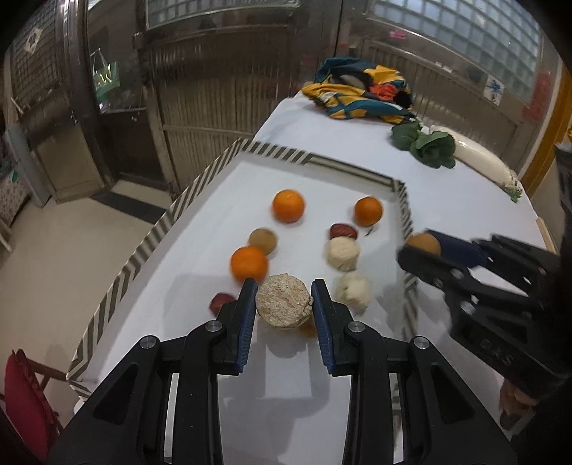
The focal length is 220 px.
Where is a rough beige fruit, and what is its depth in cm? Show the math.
Location: (284, 304)
Edges: (279, 274), (287, 329)
Span in pixels = √((287 − 279)² + (329 − 274)²) = 56 px
Actual span ≈ 2.9 cm
Depth = focal length × actual span ÷ span in pixels = 220 × 2.9 ÷ 56 = 11.4 cm
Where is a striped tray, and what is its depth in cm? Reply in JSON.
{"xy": [200, 186], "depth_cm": 22.0}
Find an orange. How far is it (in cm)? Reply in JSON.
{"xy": [249, 264], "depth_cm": 16.6}
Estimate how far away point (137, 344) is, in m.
0.060
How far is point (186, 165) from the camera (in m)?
1.030
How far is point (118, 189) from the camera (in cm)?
140.7
